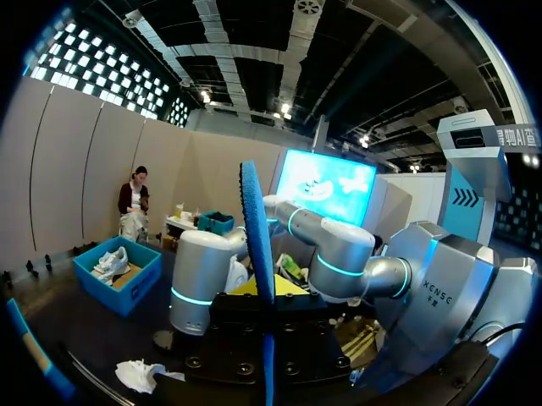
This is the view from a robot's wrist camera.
- Tell me how far into the scene the point at <224, 128> sits, measured from the camera. (in m) A rough figure will do. Number only.
= 6.5
- Is the point at <252, 95> more than 2 meters from where the picture was taken?
= yes
- What's the distance from my viewpoint to the point at <153, 205> in m? A rough figure will do. Number only.
= 2.4
- i need the depth for the point at <412, 122>
(in m) A rough figure will do. Number only.
= 3.5
- Range to the point at <257, 157> in m? A rough figure will do. Number only.
= 2.4
